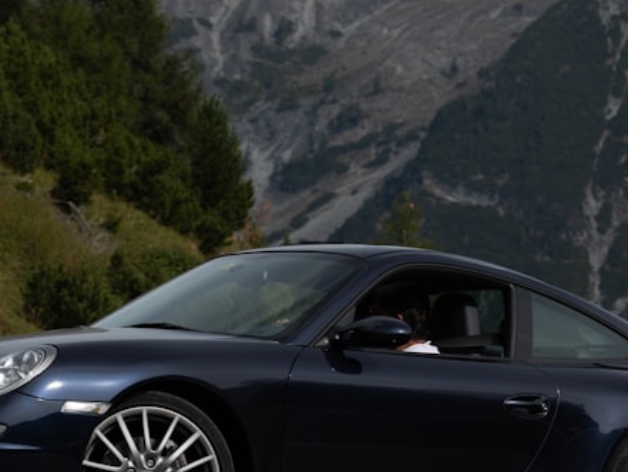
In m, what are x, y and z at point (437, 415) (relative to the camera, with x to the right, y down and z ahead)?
(0.52, 0.75, 8.75)

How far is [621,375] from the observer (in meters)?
9.31

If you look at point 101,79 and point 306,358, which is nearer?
point 306,358

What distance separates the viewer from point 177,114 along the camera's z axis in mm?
71629

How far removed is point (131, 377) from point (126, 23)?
220 feet

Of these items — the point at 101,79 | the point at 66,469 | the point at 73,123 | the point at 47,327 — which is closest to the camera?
the point at 66,469

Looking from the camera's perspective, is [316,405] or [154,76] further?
[154,76]

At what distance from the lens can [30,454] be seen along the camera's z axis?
25.5 feet

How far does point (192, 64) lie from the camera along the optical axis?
7473 cm

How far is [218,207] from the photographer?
5733cm

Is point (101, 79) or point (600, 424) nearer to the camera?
point (600, 424)

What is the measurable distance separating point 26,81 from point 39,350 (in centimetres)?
4103

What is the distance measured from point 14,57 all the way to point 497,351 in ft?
133

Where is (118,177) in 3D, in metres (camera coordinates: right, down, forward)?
(-4.57, -1.37, 48.84)

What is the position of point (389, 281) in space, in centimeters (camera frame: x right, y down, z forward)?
(33, 20, 907)

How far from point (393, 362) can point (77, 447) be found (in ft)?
5.05

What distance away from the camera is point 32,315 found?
37975 mm

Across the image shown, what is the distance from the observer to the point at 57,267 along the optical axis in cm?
3856

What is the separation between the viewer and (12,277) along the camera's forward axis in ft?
130

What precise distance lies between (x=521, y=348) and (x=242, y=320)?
52.1 inches

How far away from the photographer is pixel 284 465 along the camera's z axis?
326 inches

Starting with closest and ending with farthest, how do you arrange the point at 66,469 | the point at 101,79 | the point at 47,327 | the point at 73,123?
the point at 66,469 → the point at 47,327 → the point at 73,123 → the point at 101,79

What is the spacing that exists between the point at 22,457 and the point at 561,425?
98.4 inches
